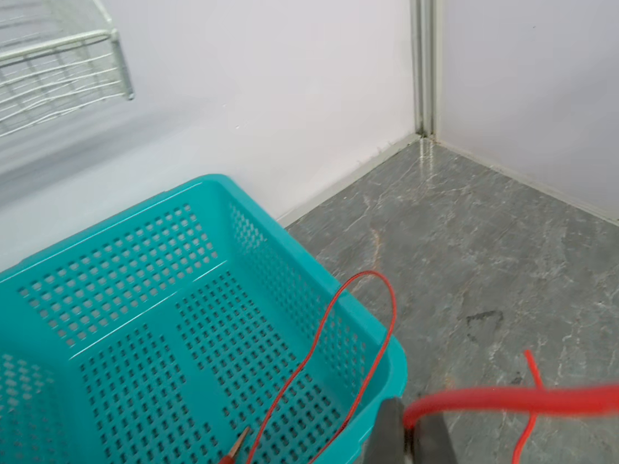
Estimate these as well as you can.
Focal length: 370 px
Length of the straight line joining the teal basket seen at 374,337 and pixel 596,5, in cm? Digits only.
44.3
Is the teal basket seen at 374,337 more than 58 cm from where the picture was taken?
Nope.
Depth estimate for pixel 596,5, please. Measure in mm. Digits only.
362
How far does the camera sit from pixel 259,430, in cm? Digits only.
36.3
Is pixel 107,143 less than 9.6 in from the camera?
Nope.
